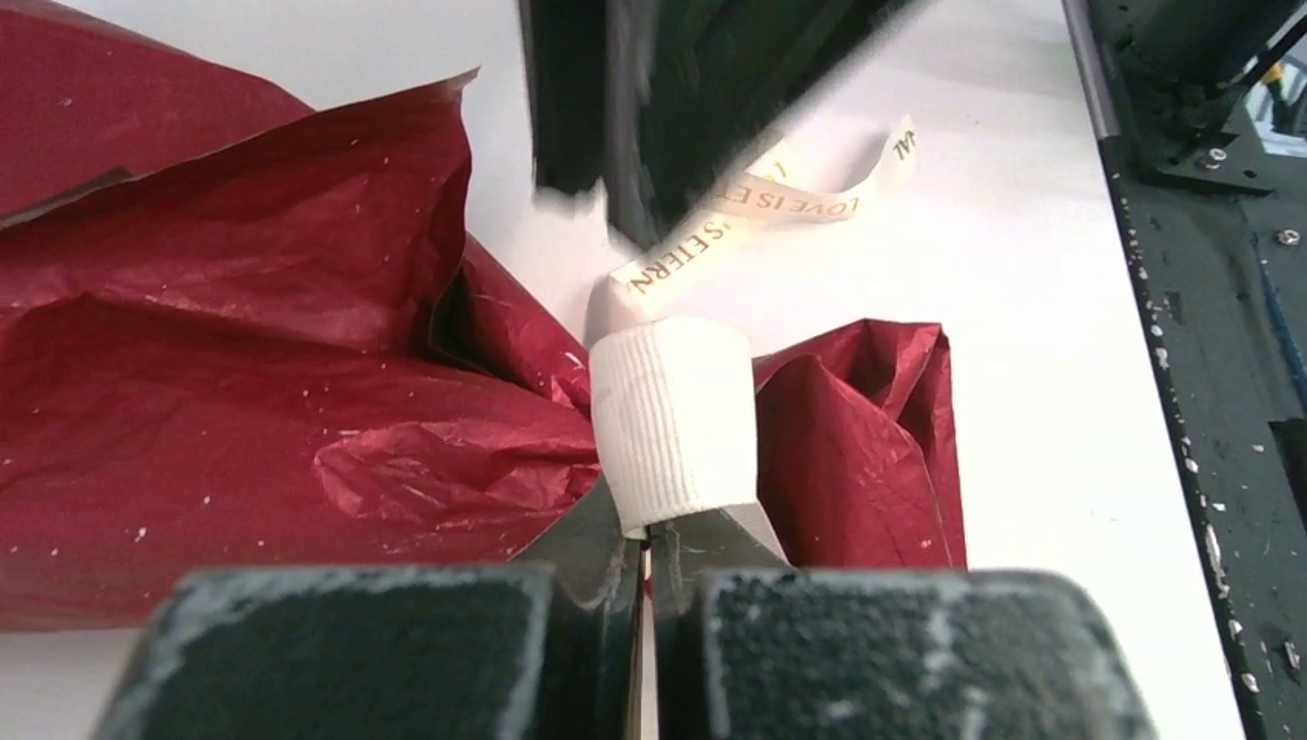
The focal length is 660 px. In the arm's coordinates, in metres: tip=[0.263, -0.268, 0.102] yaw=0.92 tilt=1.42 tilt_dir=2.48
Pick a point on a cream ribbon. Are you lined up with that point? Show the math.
Cream ribbon: pixel (674, 424)
Going straight down, the gripper lands at: (638, 565)
Gap right in the picture: about 0.001 m
Gap up in the picture: about -0.022 m, after correcting for the viewing angle (in raw pixels, the point is above the landing spot)
Picture right, in the arm's axes = (cos(yaw), sin(yaw)) = (cos(0.92), sin(0.92)) = (0.606, 0.796)
Picture up, in the arm's axes = (-sin(yaw), cos(yaw)) = (-0.796, 0.606)
Move = gap right * picture right + gap up * picture up = 0.001 * (0.606, 0.796) + (-0.022) * (-0.796, 0.606) = (0.018, -0.013) m
New position = tip + move = (0.263, -0.268) + (0.018, -0.013) = (0.281, -0.281) m
Distance to move = sqrt(0.018^2 + (-0.013)^2) = 0.022 m
Lined up (within 0.02 m)? 0.022 >= 0.02, so no
